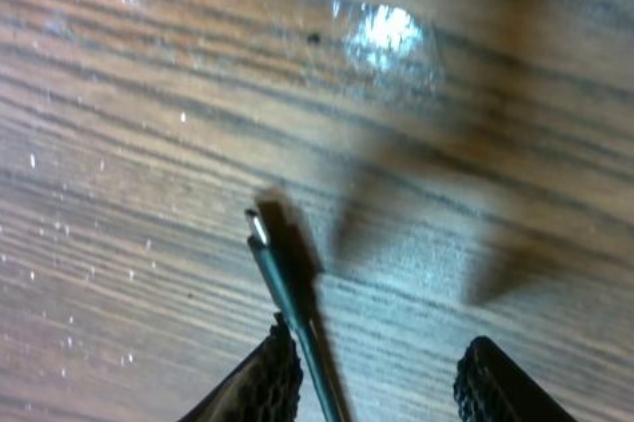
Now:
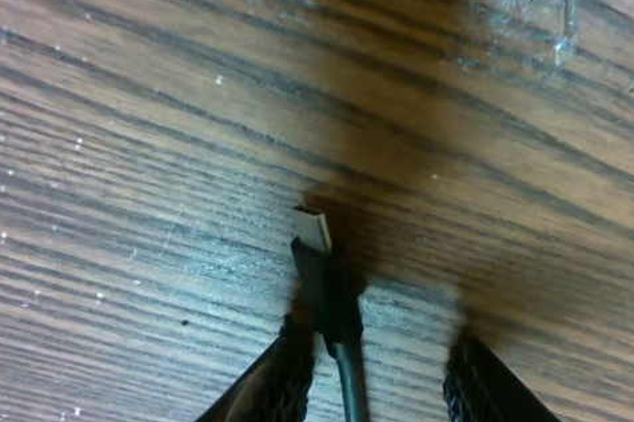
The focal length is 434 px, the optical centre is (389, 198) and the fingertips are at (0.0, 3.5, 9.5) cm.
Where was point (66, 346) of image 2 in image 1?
[116, 310]
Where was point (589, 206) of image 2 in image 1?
[486, 208]
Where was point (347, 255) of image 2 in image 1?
[296, 247]
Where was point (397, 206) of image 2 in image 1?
[326, 208]
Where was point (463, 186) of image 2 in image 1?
[376, 192]
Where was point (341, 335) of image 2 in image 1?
[299, 310]
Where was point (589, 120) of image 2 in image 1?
[471, 136]
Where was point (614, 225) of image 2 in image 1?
[513, 225]
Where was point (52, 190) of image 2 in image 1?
[91, 198]
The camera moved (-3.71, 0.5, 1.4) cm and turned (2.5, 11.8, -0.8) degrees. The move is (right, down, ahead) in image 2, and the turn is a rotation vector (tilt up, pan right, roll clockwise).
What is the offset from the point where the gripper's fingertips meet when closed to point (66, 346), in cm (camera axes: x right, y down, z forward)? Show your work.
Same point in image 1: (116, 310)
Lens distortion: small
With the camera's turn undone = (116, 310) rotated by (-2.5, -11.8, 0.8) degrees = (-37, 347)
Parallax in x = -37 - 66 = -103 px
Pixels from centre = -37 - 389 = -426 px
Depth = (focal length * move right - pixels from centre * move ahead) / parallax = (434 * (-3.71) - (-426) * 1.4) / (-103) = (-1610.14 - (-596.4)) / (-103) = -1013.74 / (-103) = 9.8 cm
Right of the camera = (x - centre x) * depth / focal length = (66 - 389) * 9.8 / 434 = -7.3 cm
Down from the camera = (y - centre y) * depth / focal length = (346 - 198) * 9.8 / 434 = 3.3 cm
Offset = (right, down, depth) - fingertips = (-7.3, 3.3, 9.8) - (0.0, 3.5, 9.5) = (-7.3, -0.2, 0.3) cm
Between the fingers? no
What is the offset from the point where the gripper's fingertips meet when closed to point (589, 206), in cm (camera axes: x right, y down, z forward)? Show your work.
Same point in image 1: (486, 208)
Lens distortion: small
With the camera's turn undone = (486, 208) rotated by (-2.5, -11.8, 0.8) degrees = (395, 227)
Parallax in x = 395 - 589 = -194 px
Pixels from centre = 395 - 389 = 6 px
Depth = (focal length * move right - pixels from centre * move ahead) / parallax = (434 * (-3.71) - 6 * 1.4) / (-194) = (-1610.14 - 8.4) / (-194) = -1618.54 / (-194) = 8.3 cm
Right of the camera = (x - centre x) * depth / focal length = (589 - 389) * 8.3 / 434 = 3.8 cm
Down from the camera = (y - centre y) * depth / focal length = (206 - 198) * 8.3 / 434 = 0.2 cm
Offset = (right, down, depth) - fingertips = (3.8, 0.2, 8.3) - (0.0, 3.5, 9.5) = (3.8, -3.3, -1.2) cm
Between the fingers? no
